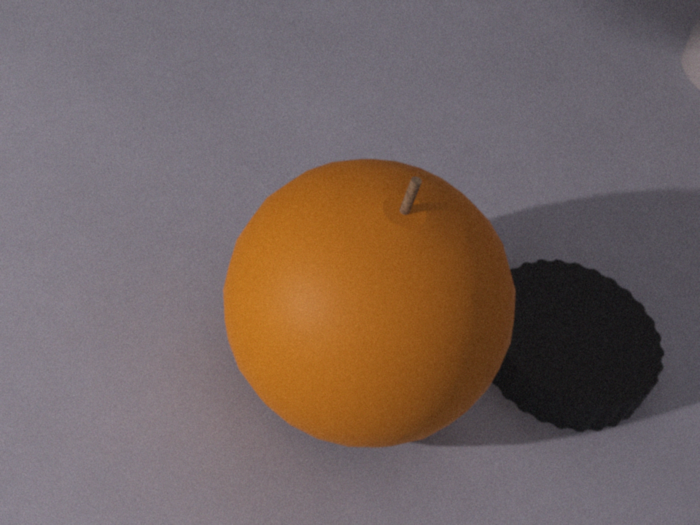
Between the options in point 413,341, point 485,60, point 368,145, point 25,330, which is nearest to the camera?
point 413,341

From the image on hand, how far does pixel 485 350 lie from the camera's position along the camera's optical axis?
260 millimetres

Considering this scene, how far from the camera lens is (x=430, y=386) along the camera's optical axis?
253mm

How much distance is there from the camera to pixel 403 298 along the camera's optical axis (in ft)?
0.810

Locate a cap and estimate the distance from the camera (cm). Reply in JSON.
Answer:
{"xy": [577, 348], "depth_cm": 31.8}

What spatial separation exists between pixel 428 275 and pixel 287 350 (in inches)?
1.43

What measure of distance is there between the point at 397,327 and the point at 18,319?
11.0cm

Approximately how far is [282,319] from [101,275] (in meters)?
0.081

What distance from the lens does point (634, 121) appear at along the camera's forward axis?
41.9 cm

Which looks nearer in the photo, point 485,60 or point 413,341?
point 413,341

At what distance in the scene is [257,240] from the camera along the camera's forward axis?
0.263 m

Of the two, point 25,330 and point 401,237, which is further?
point 25,330

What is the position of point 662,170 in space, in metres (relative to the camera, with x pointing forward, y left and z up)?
(0.403, -0.114, 0.033)

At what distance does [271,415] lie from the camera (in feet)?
0.964

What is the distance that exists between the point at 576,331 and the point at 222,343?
0.336 feet

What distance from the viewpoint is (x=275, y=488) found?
280 millimetres

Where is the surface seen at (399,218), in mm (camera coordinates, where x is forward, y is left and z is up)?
(256, -11, 10)

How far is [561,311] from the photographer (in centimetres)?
32.6
